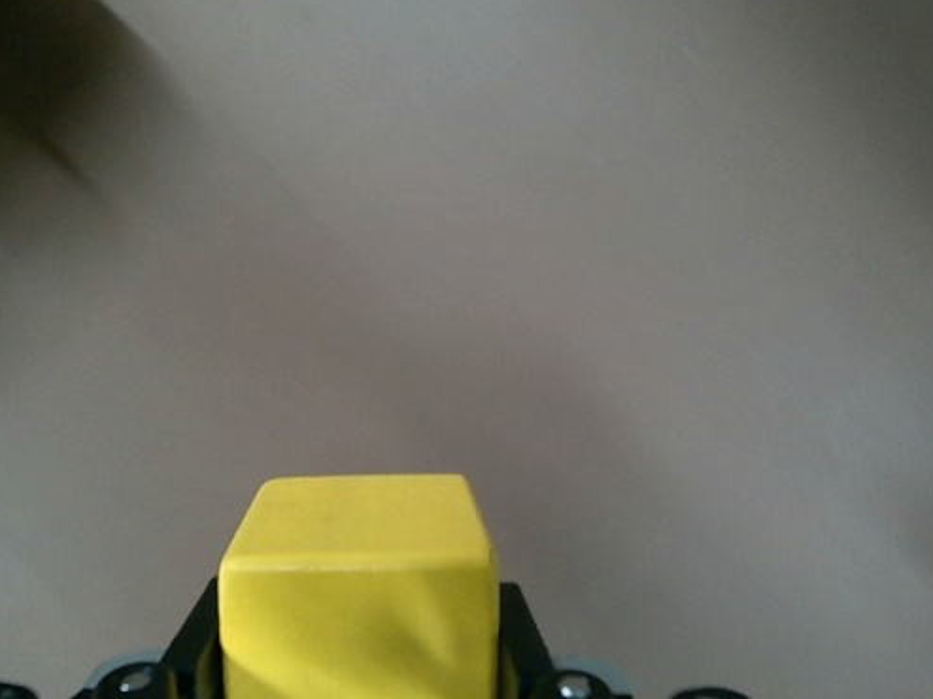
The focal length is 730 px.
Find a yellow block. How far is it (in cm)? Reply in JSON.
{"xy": [359, 582], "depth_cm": 13.2}
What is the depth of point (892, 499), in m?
0.47
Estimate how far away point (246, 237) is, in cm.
47.8
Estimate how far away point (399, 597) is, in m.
0.13
